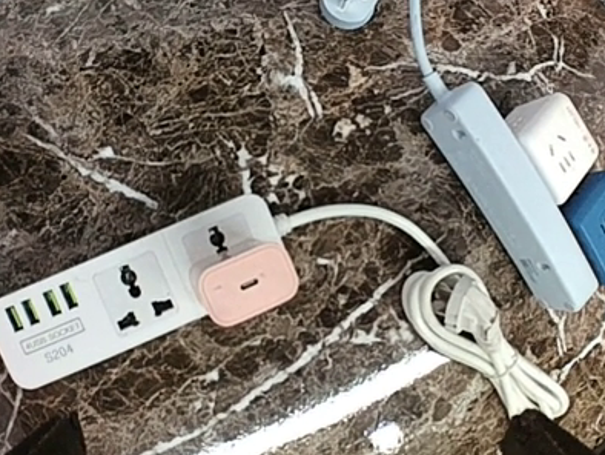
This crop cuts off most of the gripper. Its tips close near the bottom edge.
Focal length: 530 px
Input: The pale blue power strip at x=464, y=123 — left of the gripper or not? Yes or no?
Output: No
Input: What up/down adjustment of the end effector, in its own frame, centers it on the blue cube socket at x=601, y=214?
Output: 6.7 centimetres down
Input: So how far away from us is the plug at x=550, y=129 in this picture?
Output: Roughly 31.0 centimetres
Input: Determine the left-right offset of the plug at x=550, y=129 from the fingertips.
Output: 16.4 centimetres right
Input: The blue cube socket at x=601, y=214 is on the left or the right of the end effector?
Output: Right
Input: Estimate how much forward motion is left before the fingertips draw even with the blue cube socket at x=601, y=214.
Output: Roughly 21.4 centimetres
